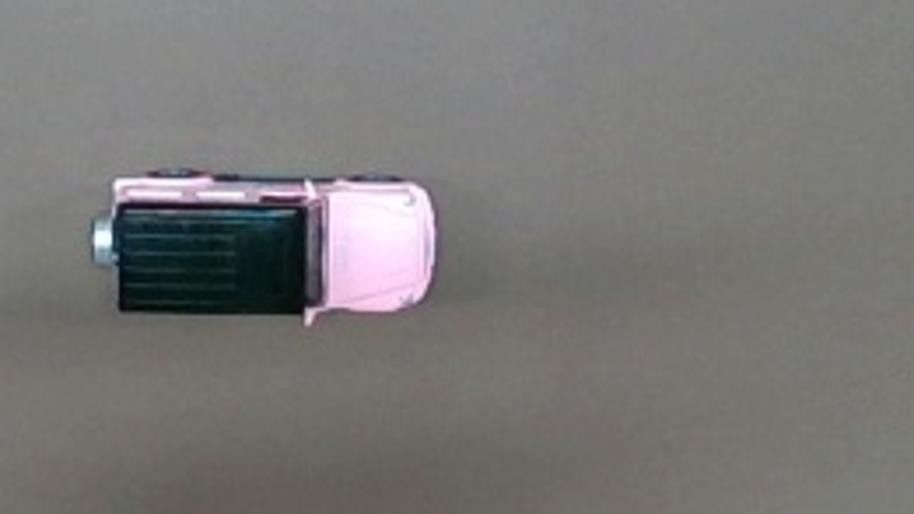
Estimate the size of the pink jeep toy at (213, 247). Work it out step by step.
Physical size ≈ 12.8 cm
Endpoints: (92, 245), (432, 251)
Size in pixels = √((432 − 92)² + (251 − 245)²) = 340 px
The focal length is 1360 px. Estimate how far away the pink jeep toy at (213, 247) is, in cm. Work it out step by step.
Distance from the camera = focal length × physical size / size in pixels = 1360 × 12.8 / 340 = 51.2 cm
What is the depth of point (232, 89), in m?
0.540
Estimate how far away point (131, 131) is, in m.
0.544
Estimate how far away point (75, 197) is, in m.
0.549
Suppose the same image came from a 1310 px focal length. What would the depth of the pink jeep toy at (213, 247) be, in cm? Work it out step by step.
Distance from the camera = focal length × physical size / size in pixels = 1310 × 12.8 / 340 = 49.3 cm
